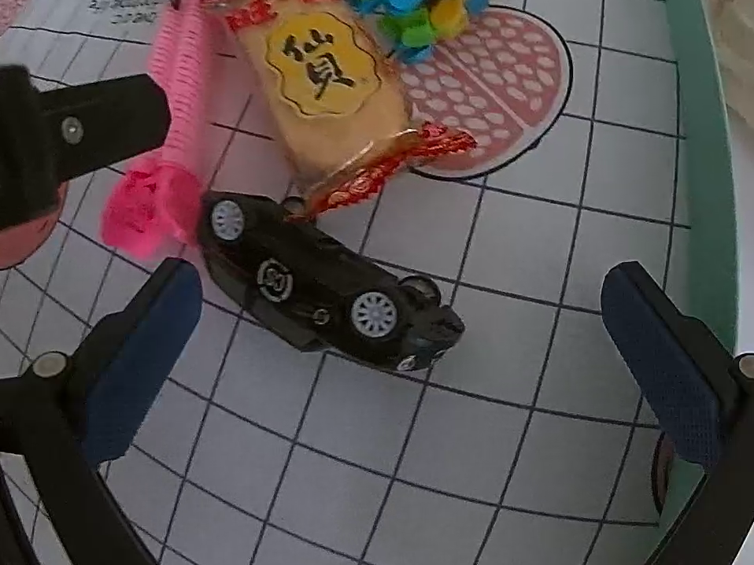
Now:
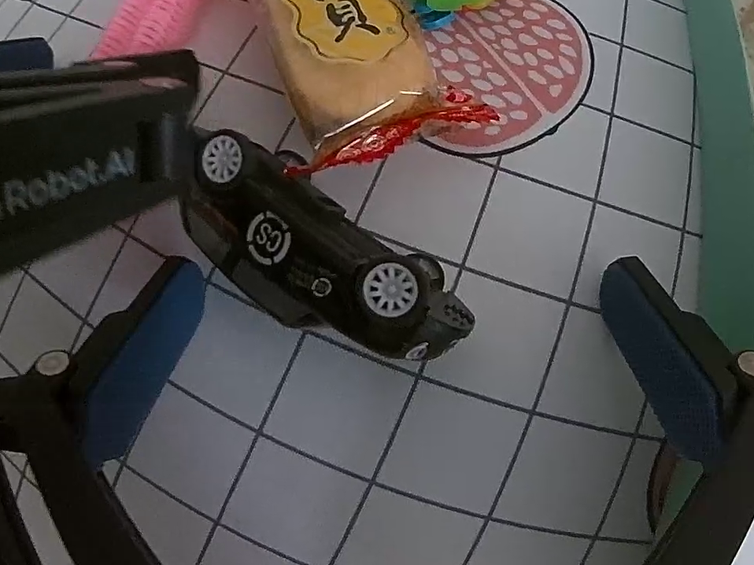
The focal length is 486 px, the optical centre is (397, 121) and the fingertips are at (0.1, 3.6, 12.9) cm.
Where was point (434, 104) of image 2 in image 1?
[412, 141]
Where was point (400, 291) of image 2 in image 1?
[382, 314]
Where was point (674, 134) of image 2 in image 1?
[657, 129]
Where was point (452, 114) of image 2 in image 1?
[431, 147]
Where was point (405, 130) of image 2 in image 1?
[388, 168]
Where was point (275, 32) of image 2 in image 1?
[265, 95]
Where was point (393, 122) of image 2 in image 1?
[377, 163]
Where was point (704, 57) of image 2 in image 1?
[682, 46]
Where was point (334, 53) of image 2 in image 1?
[315, 110]
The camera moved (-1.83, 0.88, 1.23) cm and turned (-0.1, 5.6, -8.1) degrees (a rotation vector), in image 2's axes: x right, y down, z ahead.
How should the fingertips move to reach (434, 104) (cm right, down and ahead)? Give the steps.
Same point in image 1: (412, 141)
Lens distortion: small
Without the rotation = (412, 141) rotated by (0.1, -5.6, 8.1) degrees = (362, 139)
Disparity in x = 362 - 434 = -72 px
Pixels from centre = 362 - 397 = -35 px
Depth = (focal length * move right - pixels from centre * move ahead) / disparity = (486 * (-1.83) - (-35) * 1.23) / (-72) = (-889.38 - (-43.05)) / (-72) = -846.33 / (-72) = 11.8 cm
Right of the camera = (x - centre x) * depth / focal length = (434 - 397) * 11.8 / 486 = 0.9 cm
Down from the camera = (y - centre y) * depth / focal length = (104 - 121) * 11.8 / 486 = -0.4 cm
Offset = (right, down, depth) - fingertips = (0.9, -0.4, 11.8) - (0.1, 3.6, 12.9) = (0.8, -4.0, -1.1) cm
Between the fingers? no
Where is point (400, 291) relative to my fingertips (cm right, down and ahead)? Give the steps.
Same point in image 1: (382, 314)
Lens distortion: small
Without the rotation = (382, 314) rotated by (0.1, -5.6, 8.1) degrees = (307, 308)
Disparity in x = 307 - 400 = -93 px
Pixels from centre = 307 - 397 = -90 px
Depth = (focal length * move right - pixels from centre * move ahead) / disparity = (486 * (-1.83) - (-90) * 1.23) / (-93) = (-889.38 - (-110.7)) / (-93) = -778.68 / (-93) = 8.4 cm
Right of the camera = (x - centre x) * depth / focal length = (400 - 397) * 8.4 / 486 = 0.1 cm
Down from the camera = (y - centre y) * depth / focal length = (291 - 121) * 8.4 / 486 = 2.9 cm
Offset = (right, down, depth) - fingertips = (0.1, 2.9, 8.4) - (0.1, 3.6, 12.9) = (0.0, -0.7, -4.5) cm
Between the fingers? maybe
